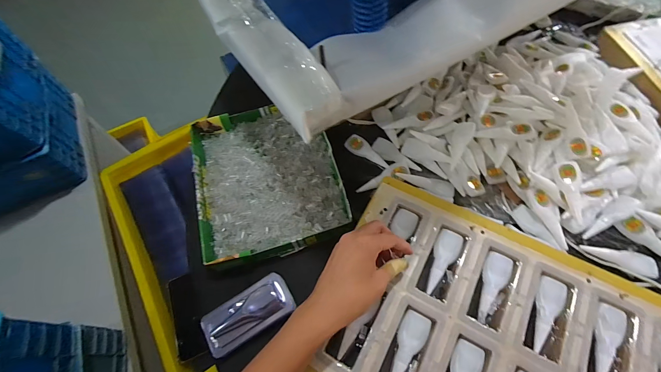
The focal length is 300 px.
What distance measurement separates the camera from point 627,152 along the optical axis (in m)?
0.426

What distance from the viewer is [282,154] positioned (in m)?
0.498

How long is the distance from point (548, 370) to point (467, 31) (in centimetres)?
40.3

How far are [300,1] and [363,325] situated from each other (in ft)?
1.450

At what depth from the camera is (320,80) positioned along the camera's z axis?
1.140ft

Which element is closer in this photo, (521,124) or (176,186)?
(521,124)

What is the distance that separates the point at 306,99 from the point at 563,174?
36.1 centimetres

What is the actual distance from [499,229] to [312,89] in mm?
296

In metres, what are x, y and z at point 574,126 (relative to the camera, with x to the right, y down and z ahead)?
(0.346, -0.084, 0.428)

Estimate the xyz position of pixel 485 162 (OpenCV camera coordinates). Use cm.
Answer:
(23.0, -3.4, 44.7)

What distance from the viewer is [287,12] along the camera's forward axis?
1.333 feet

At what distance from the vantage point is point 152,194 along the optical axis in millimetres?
747

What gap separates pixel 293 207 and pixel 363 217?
4.21 inches

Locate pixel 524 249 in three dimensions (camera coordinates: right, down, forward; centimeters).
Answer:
(23.9, 7.9, 37.3)

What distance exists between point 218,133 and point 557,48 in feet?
2.109

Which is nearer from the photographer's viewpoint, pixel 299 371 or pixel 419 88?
pixel 299 371

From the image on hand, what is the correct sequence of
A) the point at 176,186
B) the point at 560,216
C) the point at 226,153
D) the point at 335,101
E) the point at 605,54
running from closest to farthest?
the point at 335,101 → the point at 560,216 → the point at 226,153 → the point at 605,54 → the point at 176,186

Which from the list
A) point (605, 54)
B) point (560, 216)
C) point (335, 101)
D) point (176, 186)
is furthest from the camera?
point (176, 186)

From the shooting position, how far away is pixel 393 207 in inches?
16.34

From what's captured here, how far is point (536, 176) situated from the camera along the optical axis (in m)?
0.414

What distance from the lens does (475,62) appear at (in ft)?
1.824

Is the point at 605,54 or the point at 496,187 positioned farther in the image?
the point at 605,54

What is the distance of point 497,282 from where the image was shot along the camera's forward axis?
0.364 meters
